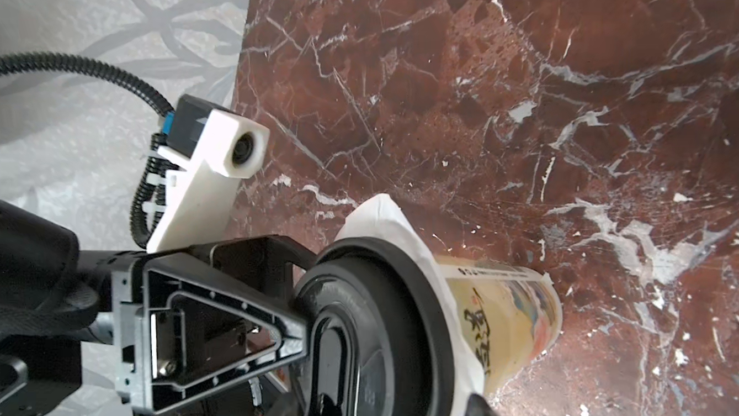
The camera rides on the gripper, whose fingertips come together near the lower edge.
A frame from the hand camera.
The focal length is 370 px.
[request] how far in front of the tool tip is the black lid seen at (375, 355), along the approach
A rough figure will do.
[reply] I'd say 3 centimeters.
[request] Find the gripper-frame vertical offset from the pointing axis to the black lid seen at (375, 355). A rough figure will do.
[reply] Move 2 centimeters down.
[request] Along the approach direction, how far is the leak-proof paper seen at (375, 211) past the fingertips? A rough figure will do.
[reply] About 9 centimeters, forward only.
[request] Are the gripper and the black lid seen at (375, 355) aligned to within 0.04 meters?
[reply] Yep
